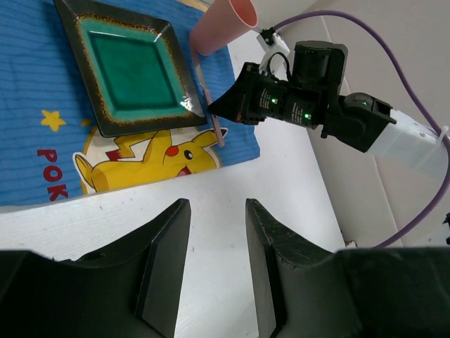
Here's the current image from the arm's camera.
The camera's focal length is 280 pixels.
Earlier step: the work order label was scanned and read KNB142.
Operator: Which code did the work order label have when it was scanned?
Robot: It read KNB142.
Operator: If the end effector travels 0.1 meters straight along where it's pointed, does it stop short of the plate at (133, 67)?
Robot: yes
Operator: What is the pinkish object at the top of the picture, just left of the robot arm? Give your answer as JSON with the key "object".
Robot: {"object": "cup"}
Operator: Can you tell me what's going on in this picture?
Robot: A gripper's view of a white table shows a blue cartoon-print cloth with a square green dish and a pink cup on it, while a black and white robot arm reaches in from the right.
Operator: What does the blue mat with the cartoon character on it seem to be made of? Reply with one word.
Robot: Fabric
